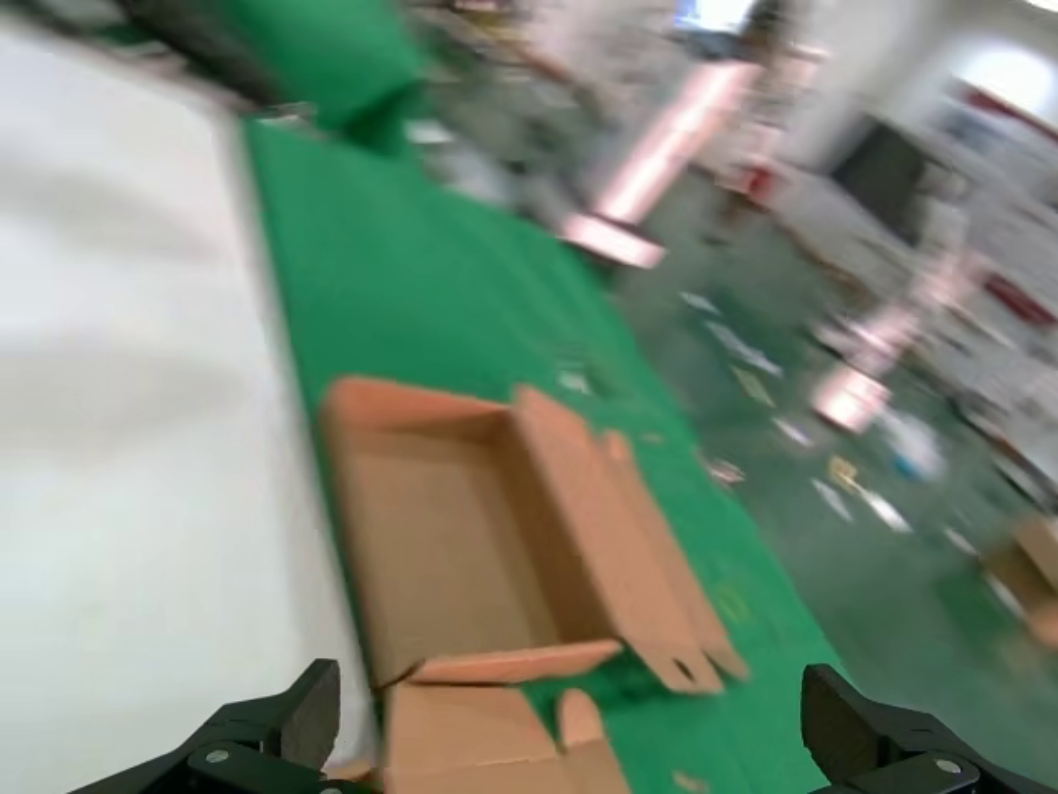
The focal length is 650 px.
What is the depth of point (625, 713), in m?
0.512
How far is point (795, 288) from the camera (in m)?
5.778
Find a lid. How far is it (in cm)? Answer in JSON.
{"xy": [640, 602], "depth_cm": 56.6}
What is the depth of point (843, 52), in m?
5.270
